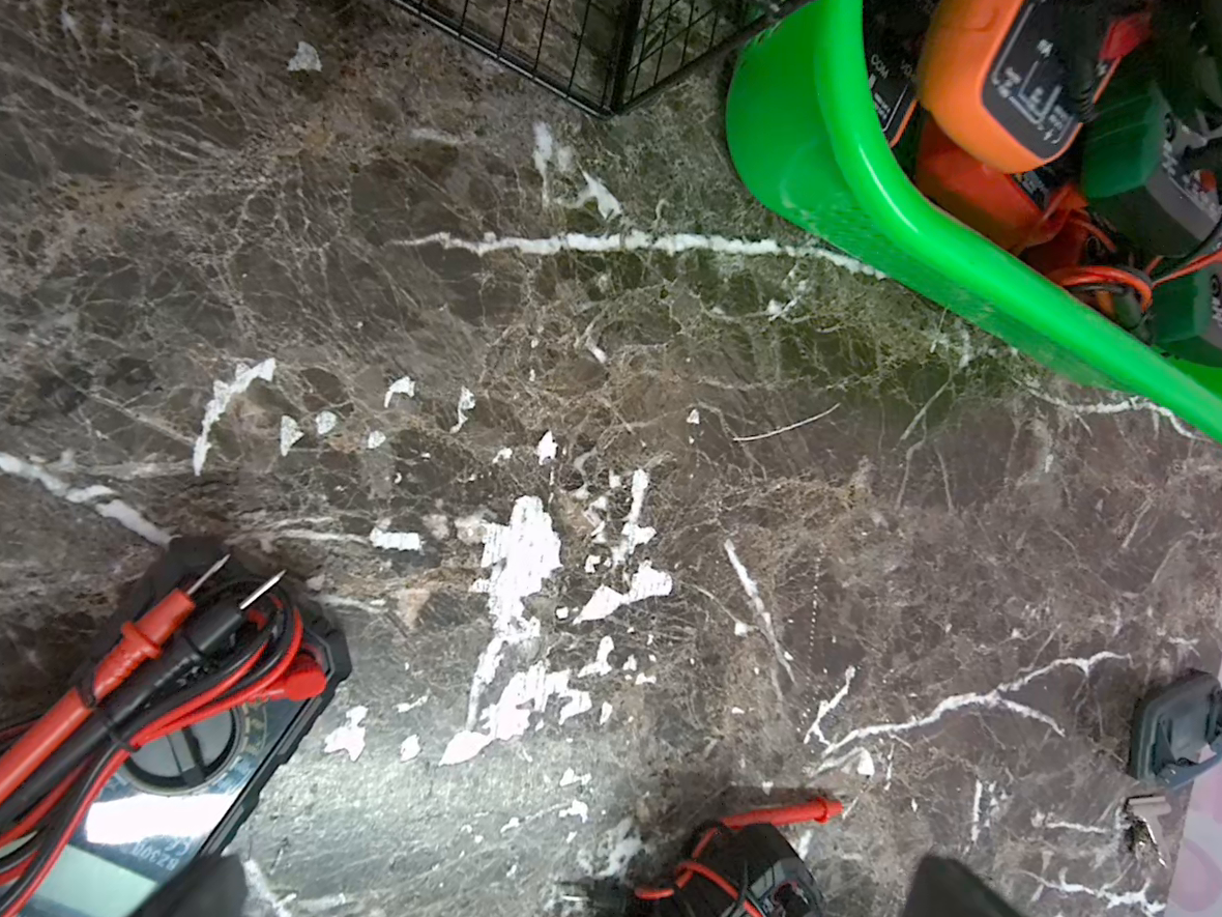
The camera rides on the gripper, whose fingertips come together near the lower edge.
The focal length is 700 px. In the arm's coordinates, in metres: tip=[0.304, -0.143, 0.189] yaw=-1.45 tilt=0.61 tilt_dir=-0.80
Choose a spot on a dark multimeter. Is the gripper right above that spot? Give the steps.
Dark multimeter: at (173, 806)
Where the gripper would land: (335, 598)
Gap right in the picture ≈ -0.053 m
Gap up in the picture ≈ -0.047 m
Picture right, in the arm's axes = (cos(yaw), sin(yaw)) = (cos(-1.45), sin(-1.45)) = (0.121, -0.993)
Picture up, in the arm's axes = (-sin(yaw), cos(yaw)) = (0.993, 0.121)
Move = gap right * picture right + gap up * picture up = -0.053 * (0.121, -0.993) + (-0.047) * (0.993, 0.121) = (-0.053, 0.047) m
New position = tip + move = (0.304, -0.143) + (-0.053, 0.047) = (0.251, -0.096) m
Distance to move = sqrt((-0.053)^2 + 0.047^2) = 0.071 m
Lined up (within 0.02 m)? 0.071 >= 0.02, so no
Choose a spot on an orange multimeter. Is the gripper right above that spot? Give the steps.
Orange multimeter: at (994, 68)
Where the gripper would land: (335, 598)
Gap right in the picture ≈ 0.185 m
Gap up in the picture ≈ 0.161 m
Picture right, in the arm's axes = (cos(yaw), sin(yaw)) = (cos(-1.45), sin(-1.45)) = (0.121, -0.993)
Picture up, in the arm's axes = (-sin(yaw), cos(yaw)) = (0.993, 0.121)
Move = gap right * picture right + gap up * picture up = 0.185 * (0.121, -0.993) + 0.161 * (0.993, 0.121) = (0.182, -0.164) m
New position = tip + move = (0.304, -0.143) + (0.182, -0.164) = (0.486, -0.307) m
Distance to move = sqrt(0.182^2 + (-0.164)^2) = 0.245 m
Lined up (within 0.02 m)? 0.245 >= 0.02, so no
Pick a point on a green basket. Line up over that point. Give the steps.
Green basket: at (828, 124)
Where the gripper would land: (335, 598)
Gap right in the picture ≈ 0.127 m
Gap up in the picture ≈ 0.140 m
Picture right, in the arm's axes = (cos(yaw), sin(yaw)) = (cos(-1.45), sin(-1.45)) = (0.121, -0.993)
Picture up, in the arm's axes = (-sin(yaw), cos(yaw)) = (0.993, 0.121)
Move = gap right * picture right + gap up * picture up = 0.127 * (0.121, -0.993) + 0.140 * (0.993, 0.121) = (0.154, -0.109) m
New position = tip + move = (0.304, -0.143) + (0.154, -0.109) = (0.458, -0.252) m
Distance to move = sqrt(0.154^2 + (-0.109)^2) = 0.189 m
Already lined up (within 0.02 m)? 0.189 >= 0.02, so no
